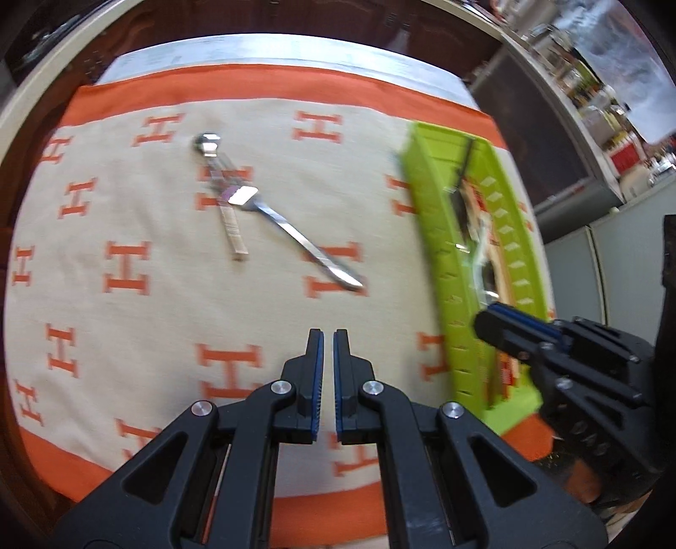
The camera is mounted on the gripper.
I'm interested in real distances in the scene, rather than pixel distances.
How far is the spot at pixel <309, 104> away from the spot at pixel <121, 240>? Answer: 0.233m
The spot at pixel <364, 61> and the spot at pixel <538, 218>: which one is nearer to the camera? Answer: The spot at pixel <364, 61>
The spot at pixel <361, 405> — depth? Answer: 0.074m
Compare the spot at pixel <121, 240> with the spot at pixel <287, 125>: which one is closer to the camera? Answer: The spot at pixel <121, 240>
